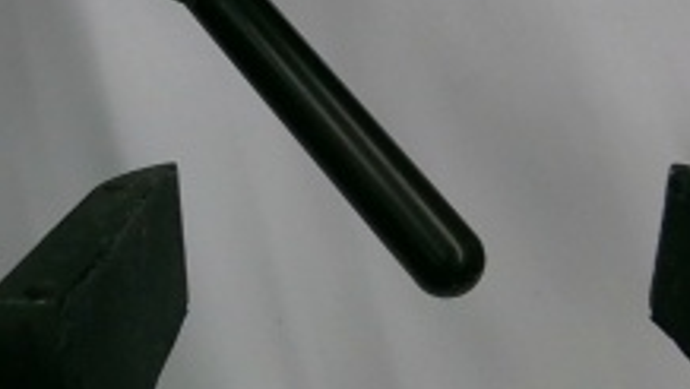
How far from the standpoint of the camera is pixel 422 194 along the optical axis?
0.105 m

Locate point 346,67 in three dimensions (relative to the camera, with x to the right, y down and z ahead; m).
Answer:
(0.001, -0.042, 0.224)

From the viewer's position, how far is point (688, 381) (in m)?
0.235

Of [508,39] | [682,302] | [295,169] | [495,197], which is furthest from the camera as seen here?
[508,39]

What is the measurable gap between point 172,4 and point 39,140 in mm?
58

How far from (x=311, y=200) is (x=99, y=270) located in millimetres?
135

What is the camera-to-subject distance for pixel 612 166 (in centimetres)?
25.1

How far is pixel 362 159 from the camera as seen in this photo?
0.107 m

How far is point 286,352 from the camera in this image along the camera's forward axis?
19.3cm

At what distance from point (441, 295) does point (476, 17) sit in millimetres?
168

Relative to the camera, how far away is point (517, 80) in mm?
247

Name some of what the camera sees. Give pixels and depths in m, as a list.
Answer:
- rod (356, 156): 0.107 m

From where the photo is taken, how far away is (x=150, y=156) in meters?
0.195

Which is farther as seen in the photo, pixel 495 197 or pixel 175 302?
pixel 495 197

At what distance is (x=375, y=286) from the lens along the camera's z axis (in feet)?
0.679

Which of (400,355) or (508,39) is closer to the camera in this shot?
(400,355)

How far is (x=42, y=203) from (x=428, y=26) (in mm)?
138

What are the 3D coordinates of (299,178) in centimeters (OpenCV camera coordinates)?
(-1.4, -0.5, 20.8)
